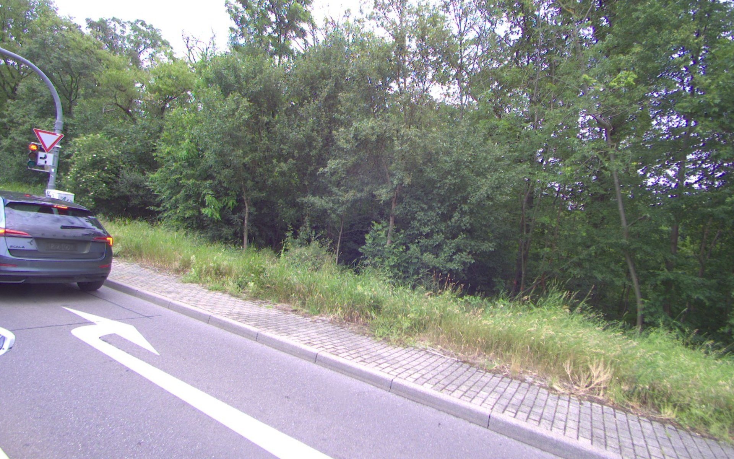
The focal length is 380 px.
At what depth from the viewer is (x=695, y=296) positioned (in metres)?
11.0

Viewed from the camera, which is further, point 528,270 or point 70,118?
point 70,118

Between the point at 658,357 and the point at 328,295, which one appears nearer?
the point at 658,357

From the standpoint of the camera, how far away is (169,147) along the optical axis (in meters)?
16.2

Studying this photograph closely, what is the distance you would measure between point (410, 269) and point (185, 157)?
33.5 ft

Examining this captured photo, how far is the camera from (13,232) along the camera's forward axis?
5.06 meters

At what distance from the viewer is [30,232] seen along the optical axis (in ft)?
17.1

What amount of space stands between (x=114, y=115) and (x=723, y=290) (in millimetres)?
28423

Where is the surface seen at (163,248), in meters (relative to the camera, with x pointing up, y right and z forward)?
(-0.20, -5.10, 9.39)

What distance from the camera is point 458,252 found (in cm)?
1067

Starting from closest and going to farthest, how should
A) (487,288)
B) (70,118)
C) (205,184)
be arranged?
(487,288), (205,184), (70,118)

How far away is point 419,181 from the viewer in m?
11.4

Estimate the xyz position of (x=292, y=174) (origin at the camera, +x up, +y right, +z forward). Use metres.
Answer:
(2.29, -2.80, 13.88)

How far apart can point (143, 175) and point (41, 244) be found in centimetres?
1517

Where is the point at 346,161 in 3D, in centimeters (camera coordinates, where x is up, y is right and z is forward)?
(268, -79, 1343)

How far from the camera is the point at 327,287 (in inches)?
254

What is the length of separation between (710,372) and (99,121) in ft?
80.4

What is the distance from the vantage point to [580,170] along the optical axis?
9.52 m

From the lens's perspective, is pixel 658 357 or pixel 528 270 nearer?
pixel 658 357

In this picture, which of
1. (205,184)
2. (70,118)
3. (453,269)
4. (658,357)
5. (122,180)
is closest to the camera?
(658,357)

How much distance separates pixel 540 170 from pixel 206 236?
1185 cm

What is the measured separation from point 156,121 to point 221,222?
26.2ft

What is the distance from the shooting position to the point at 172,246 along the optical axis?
30.1 ft
